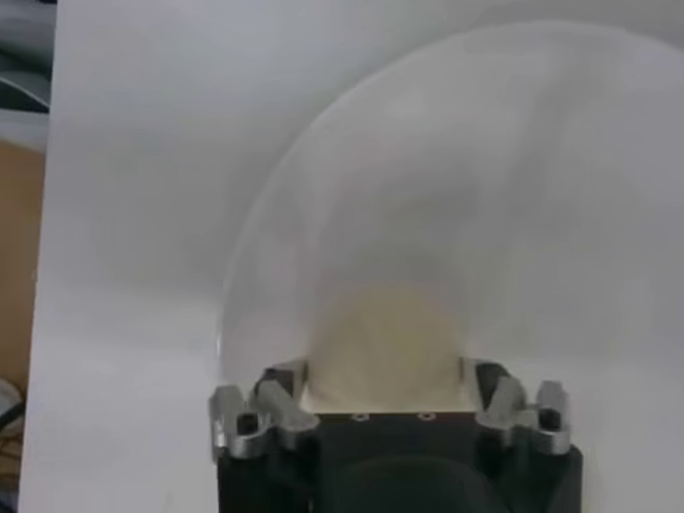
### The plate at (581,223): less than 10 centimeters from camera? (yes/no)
No

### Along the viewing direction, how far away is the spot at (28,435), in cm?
Around 25.3 centimeters.

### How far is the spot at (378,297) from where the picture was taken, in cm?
I'd estimate 24.3 centimeters.

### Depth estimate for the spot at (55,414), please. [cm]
It's roughly 25.1 centimeters from the lens.

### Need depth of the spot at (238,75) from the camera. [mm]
About 234 millimeters.

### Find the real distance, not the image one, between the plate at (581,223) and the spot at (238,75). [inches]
Best guess: 7.4 inches.

